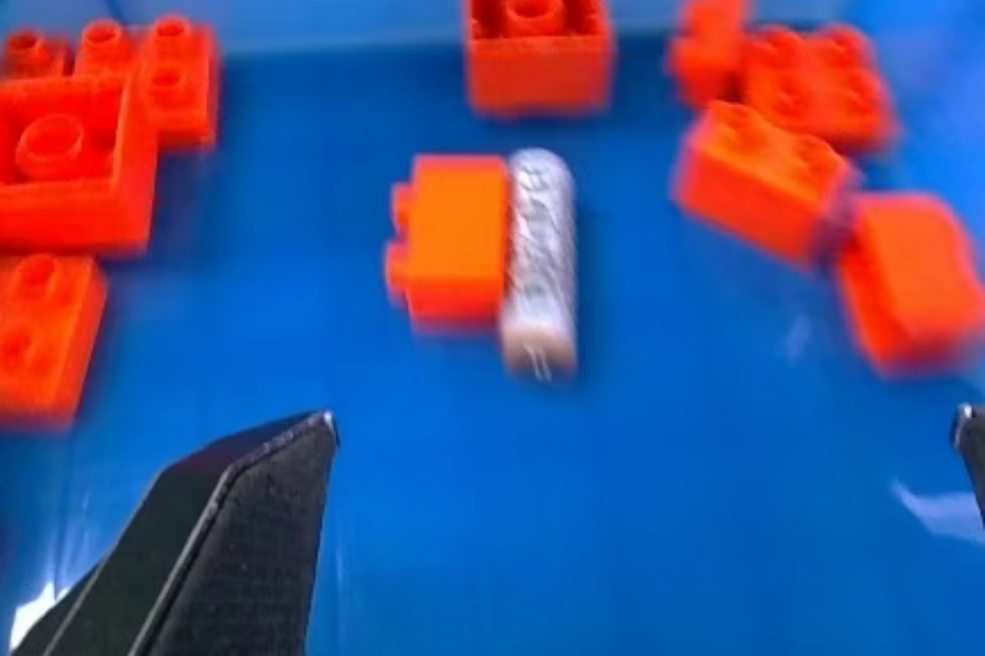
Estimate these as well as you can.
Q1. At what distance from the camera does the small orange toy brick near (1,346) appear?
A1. 166 mm

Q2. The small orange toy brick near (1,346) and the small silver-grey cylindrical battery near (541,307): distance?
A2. 101 mm

